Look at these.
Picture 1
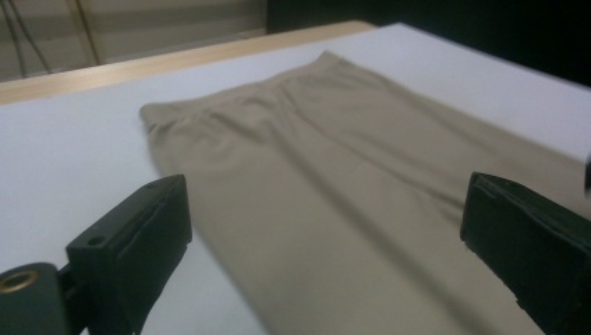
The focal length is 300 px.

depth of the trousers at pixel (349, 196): 9.1 inches
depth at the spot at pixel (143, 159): 9.3 inches
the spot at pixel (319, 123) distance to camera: 11.8 inches
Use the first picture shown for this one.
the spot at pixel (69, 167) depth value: 8.7 inches
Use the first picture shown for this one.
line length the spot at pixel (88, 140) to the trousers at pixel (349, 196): 8.5 inches
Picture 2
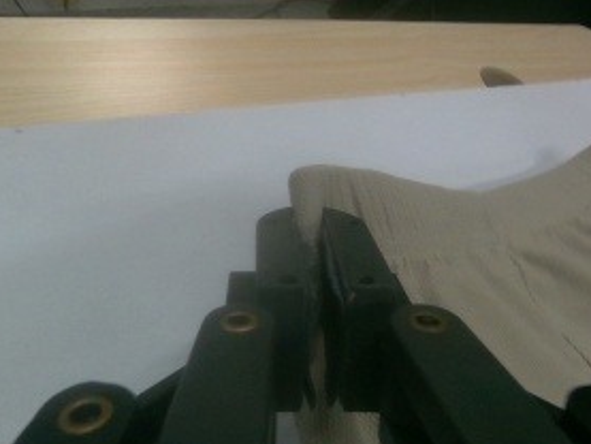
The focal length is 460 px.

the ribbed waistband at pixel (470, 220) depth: 8.5 inches
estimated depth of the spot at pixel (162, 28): 10.7 inches
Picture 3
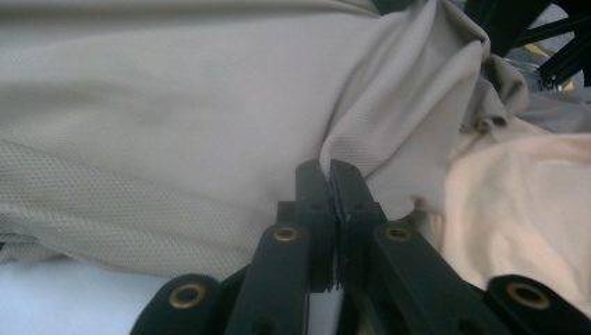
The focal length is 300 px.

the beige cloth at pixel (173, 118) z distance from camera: 4.4 inches
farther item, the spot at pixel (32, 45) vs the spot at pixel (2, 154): the spot at pixel (32, 45)
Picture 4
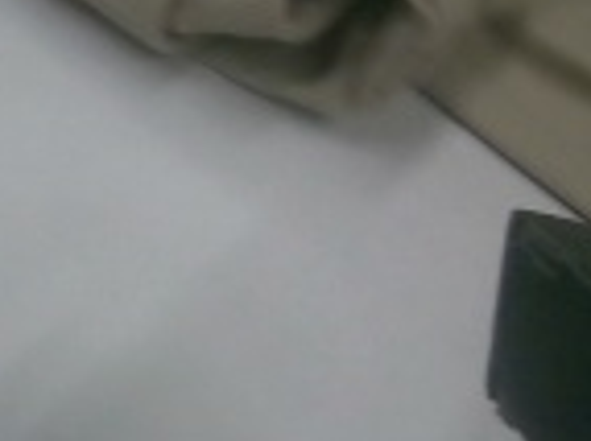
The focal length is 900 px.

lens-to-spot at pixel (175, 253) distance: 5.9 inches
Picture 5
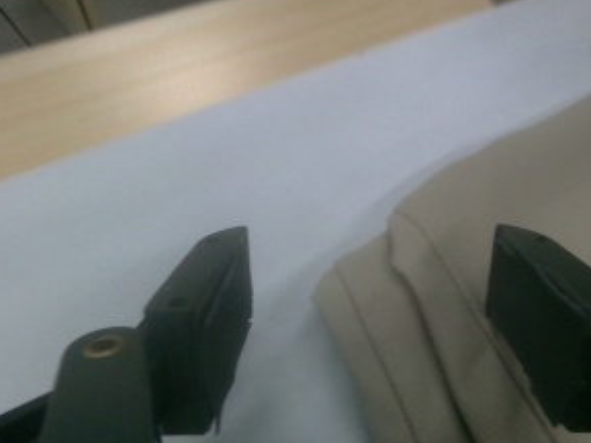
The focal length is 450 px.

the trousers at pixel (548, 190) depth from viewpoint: 5.2 inches
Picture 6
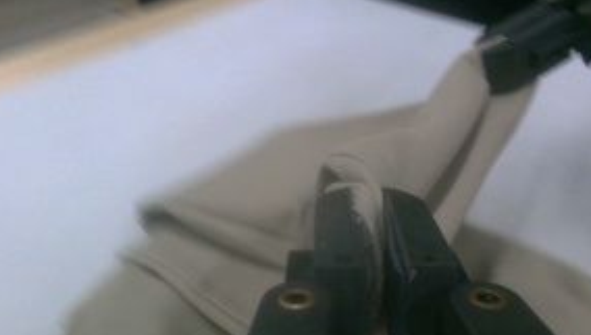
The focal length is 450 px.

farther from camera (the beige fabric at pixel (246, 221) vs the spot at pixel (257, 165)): the spot at pixel (257, 165)
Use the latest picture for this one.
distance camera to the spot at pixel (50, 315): 8.4 inches
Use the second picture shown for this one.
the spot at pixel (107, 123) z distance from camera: 7.3 inches
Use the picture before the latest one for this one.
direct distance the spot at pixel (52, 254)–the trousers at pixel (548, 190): 5.8 inches
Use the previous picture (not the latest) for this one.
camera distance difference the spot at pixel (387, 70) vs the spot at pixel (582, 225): 2.5 inches
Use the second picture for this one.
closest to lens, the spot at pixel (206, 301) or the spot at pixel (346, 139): the spot at pixel (206, 301)
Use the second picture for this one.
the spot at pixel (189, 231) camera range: 6.7 inches
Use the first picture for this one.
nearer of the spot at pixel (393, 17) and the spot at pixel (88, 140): the spot at pixel (88, 140)
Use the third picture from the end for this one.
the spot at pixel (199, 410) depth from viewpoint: 5.3 inches
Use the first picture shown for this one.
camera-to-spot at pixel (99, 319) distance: 2.4 inches
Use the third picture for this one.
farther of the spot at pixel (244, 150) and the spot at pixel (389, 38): the spot at pixel (389, 38)
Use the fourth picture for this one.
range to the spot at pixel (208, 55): 6.8 inches
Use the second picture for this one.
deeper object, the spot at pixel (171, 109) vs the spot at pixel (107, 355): the spot at pixel (171, 109)
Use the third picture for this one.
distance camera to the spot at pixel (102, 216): 3.6 inches
